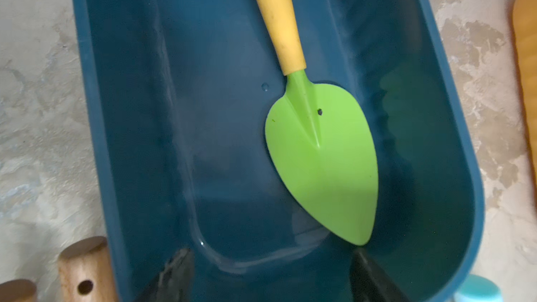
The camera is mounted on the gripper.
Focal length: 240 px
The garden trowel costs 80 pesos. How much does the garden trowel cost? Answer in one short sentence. The garden trowel costs 80 pesos.
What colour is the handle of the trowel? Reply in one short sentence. The trowel's handle is yellow.
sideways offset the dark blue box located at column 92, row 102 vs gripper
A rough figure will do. 0.08 m left.
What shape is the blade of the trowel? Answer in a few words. Rounded, tapering to a blunt tip
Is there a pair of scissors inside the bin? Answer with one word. No
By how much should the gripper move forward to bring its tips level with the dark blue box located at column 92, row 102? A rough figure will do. Around 0.03 m.
